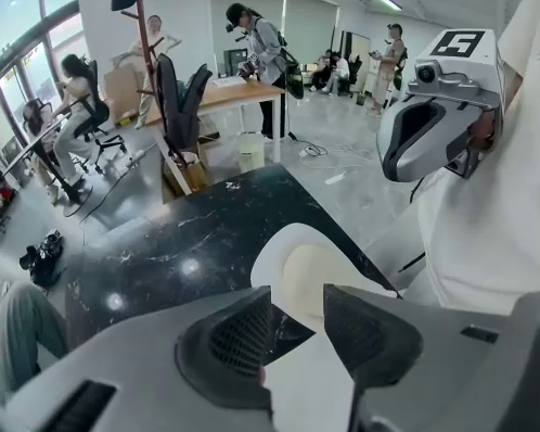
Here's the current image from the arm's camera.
### Between the black marble table at (171, 248) and point (419, 153), which is at greater depth?
the black marble table at (171, 248)

### i need the depth for point (273, 182)
Round it. Write numbers in words.
thirty-one centimetres

### Is point (267, 197) more in the foreground than point (258, 243)? Reply YES or NO.
NO

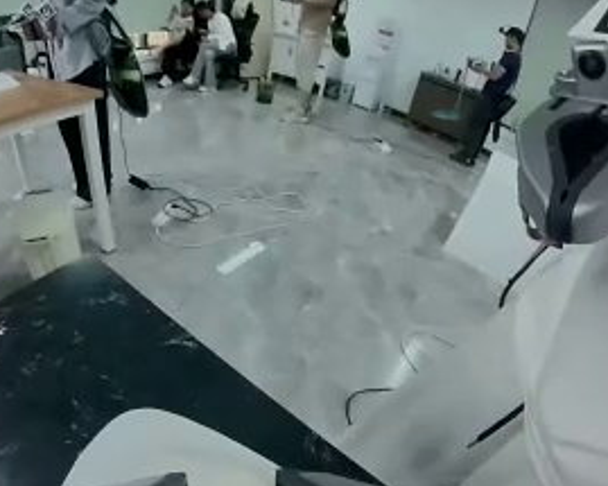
### Between point (294, 111) and point (444, 224), which is at greater depth?
point (294, 111)

### i need the depth for point (200, 116)
Round it. Write numbers in words.
three hundred thirty-one centimetres

### Is point (466, 25) more in the foreground than point (355, 175)? Reply YES or NO.
NO

